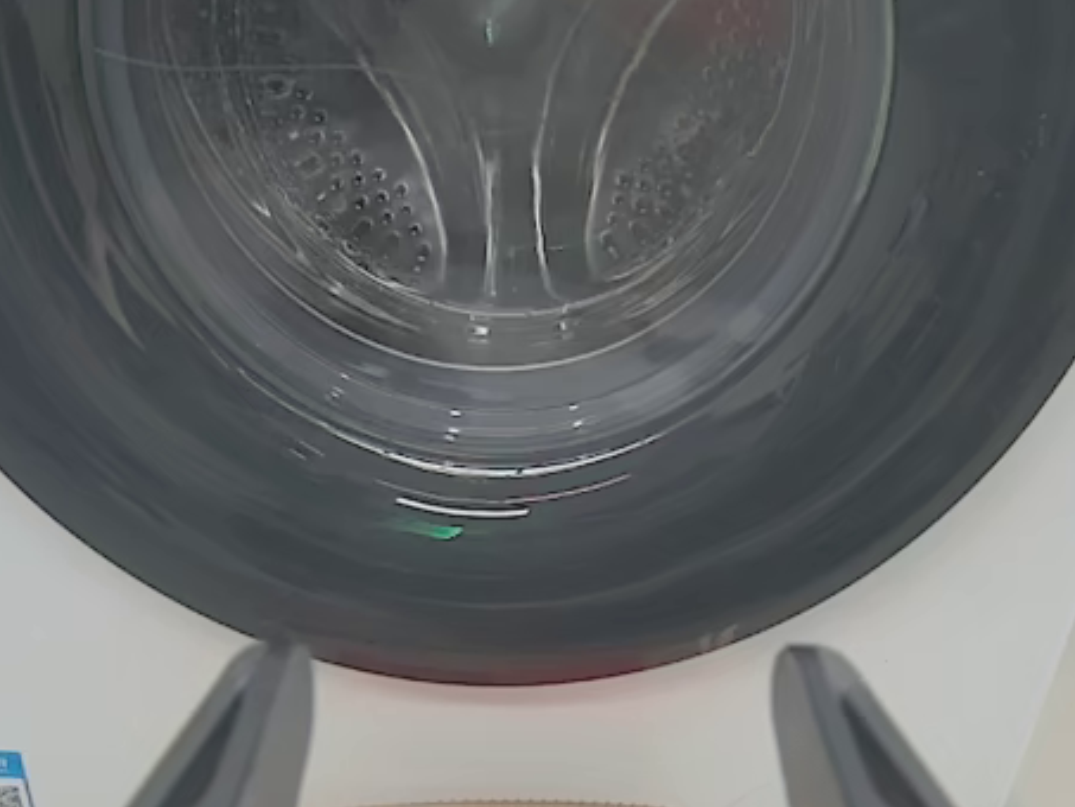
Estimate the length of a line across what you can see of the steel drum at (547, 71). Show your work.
True size ≈ 30.4 cm
Edges: (84, 63), (888, 78)
Size in the image = √((888 − 84)² + (78 − 63)²) = 804 px
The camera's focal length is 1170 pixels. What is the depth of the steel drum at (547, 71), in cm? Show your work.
Depth = focal length × true size ÷ size in the image = 1170 × 30.4 ÷ 804 = 44.2 cm
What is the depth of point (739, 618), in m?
0.520
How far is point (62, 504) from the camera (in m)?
0.501
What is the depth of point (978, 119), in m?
0.420
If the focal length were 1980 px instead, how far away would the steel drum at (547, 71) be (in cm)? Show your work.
Depth = focal length × true size ÷ size in the image = 1980 × 30.4 ÷ 804 = 74.9 cm
